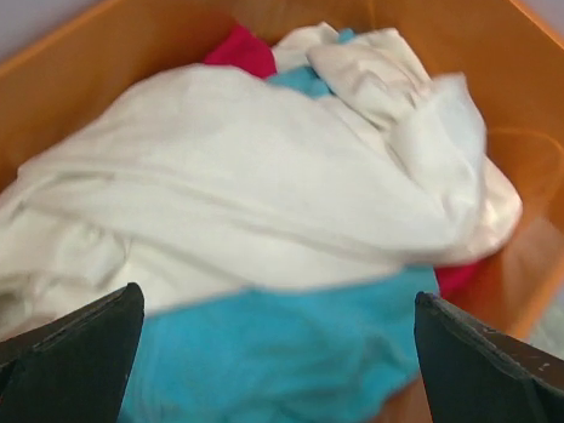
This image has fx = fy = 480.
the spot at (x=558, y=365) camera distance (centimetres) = 8.7
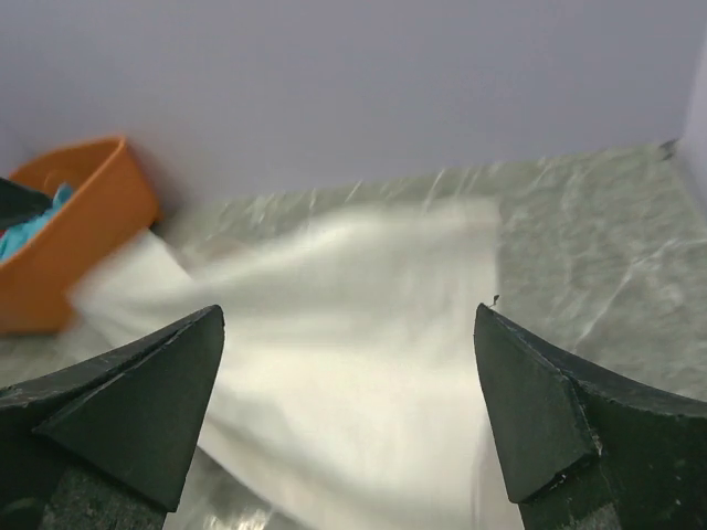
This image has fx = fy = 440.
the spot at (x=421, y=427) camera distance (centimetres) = 44.1
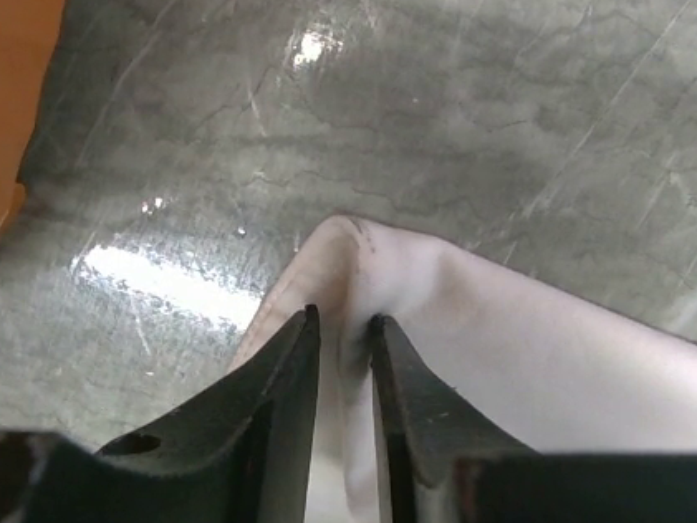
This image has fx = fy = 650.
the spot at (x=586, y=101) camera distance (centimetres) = 14.2
